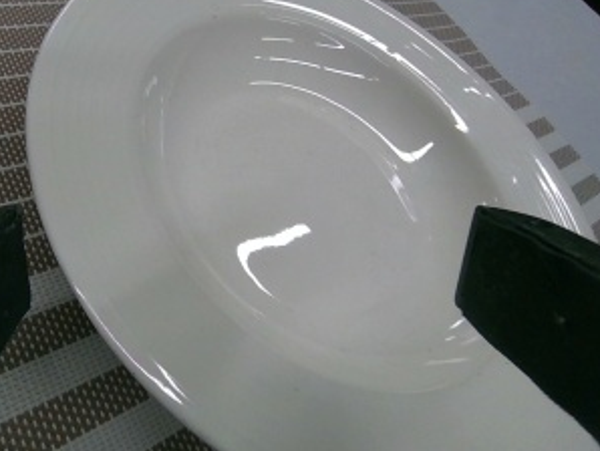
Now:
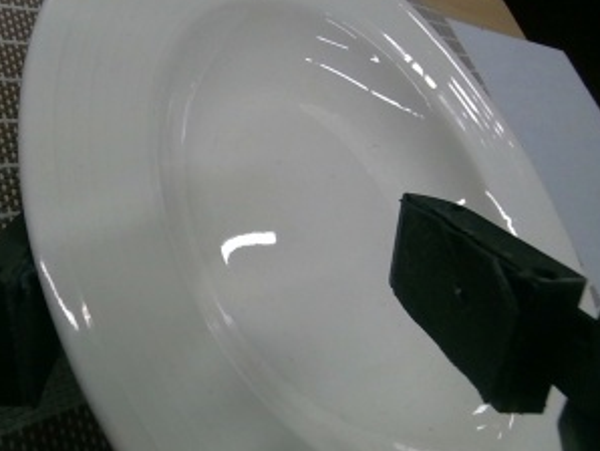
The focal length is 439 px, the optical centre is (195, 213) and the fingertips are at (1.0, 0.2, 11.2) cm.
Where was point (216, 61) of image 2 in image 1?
[181, 75]
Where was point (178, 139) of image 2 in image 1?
[158, 154]
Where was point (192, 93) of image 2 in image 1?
[163, 107]
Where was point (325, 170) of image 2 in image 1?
[304, 147]
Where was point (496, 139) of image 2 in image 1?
[470, 93]
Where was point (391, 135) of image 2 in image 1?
[363, 104]
